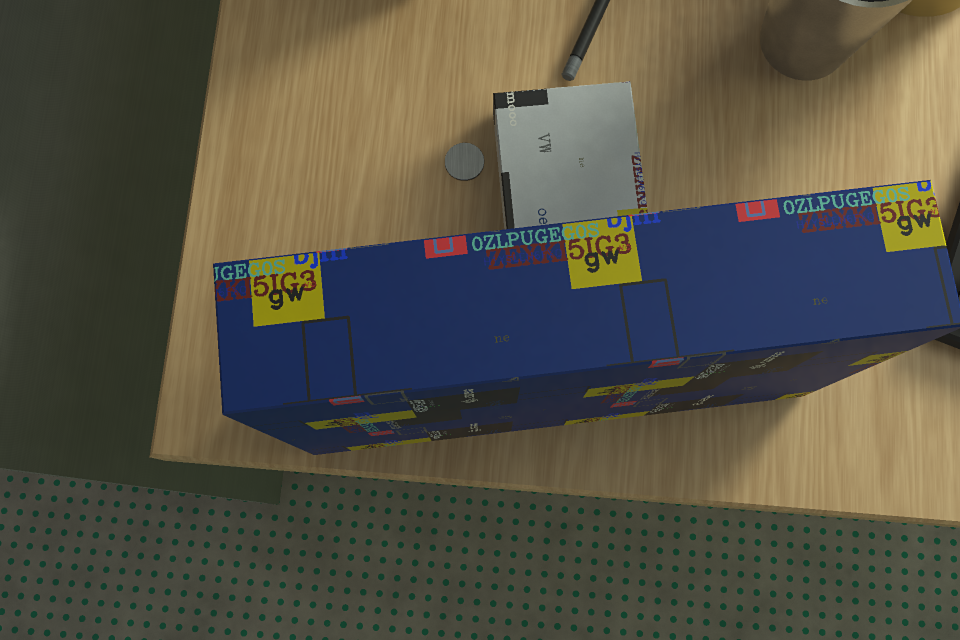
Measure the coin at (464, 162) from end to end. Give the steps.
Physical size ≈ 2.1 cm
Endpoints: (445, 162), (483, 162)
Apparent size = 483 - 445 = 38 px
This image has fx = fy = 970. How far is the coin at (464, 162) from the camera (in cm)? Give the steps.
Distance from the camera = focal length · physical size / apparent size = 970 · 2.1 / 38 = 53.6 cm
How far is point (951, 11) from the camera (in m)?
0.56
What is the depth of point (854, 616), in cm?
136.7
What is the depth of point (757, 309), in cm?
34.0
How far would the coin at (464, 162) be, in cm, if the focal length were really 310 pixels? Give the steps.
Distance from the camera = focal length · physical size / apparent size = 310 · 2.1 / 38 = 17.1 cm
